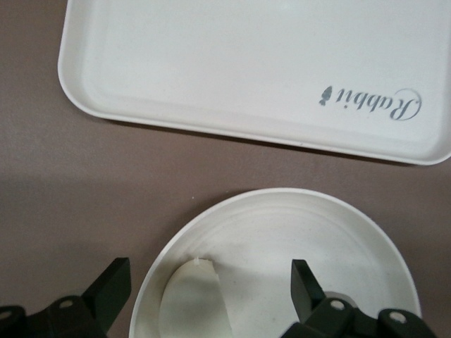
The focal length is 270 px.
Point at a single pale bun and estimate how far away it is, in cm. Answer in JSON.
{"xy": [194, 300], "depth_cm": 16.1}
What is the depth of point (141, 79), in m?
0.197
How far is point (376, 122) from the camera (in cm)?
21.7
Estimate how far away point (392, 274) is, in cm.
19.6
